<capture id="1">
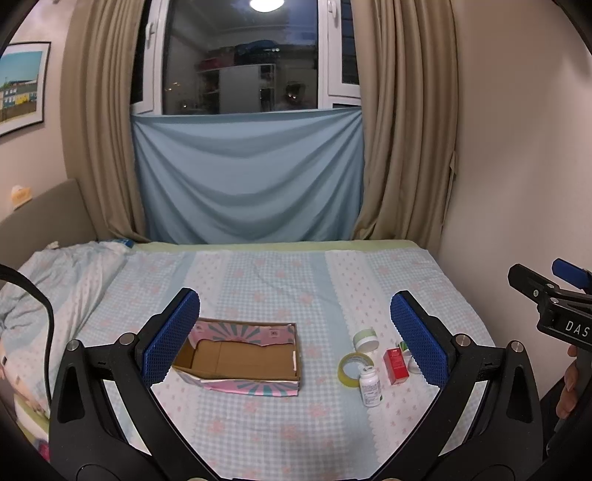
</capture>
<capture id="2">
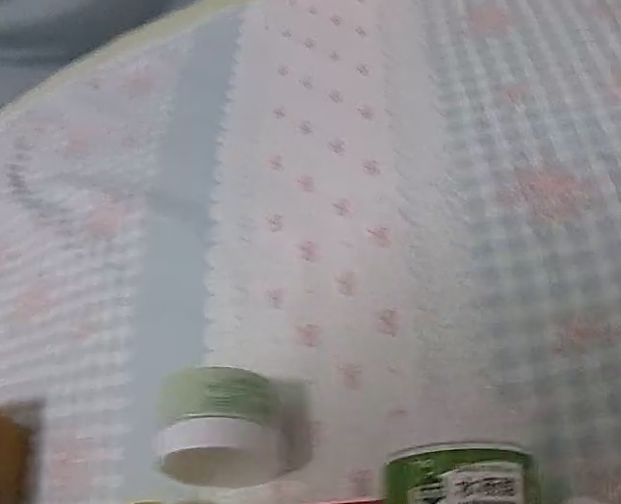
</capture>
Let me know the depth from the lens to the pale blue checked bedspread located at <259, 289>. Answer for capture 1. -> 0.854 meters
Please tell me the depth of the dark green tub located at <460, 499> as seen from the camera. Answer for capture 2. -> 0.209 meters
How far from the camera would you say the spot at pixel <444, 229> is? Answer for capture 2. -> 0.357 meters
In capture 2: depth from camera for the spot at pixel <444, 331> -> 0.318 meters
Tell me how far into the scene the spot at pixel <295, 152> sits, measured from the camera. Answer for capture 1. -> 1.074 meters
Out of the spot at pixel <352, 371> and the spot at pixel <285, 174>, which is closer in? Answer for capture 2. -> the spot at pixel <352, 371>
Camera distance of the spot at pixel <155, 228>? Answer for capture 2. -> 0.468 meters
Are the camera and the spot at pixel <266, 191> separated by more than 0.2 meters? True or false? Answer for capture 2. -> true
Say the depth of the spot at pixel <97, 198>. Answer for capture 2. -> 0.530 meters
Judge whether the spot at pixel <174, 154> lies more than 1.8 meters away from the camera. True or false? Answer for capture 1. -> false
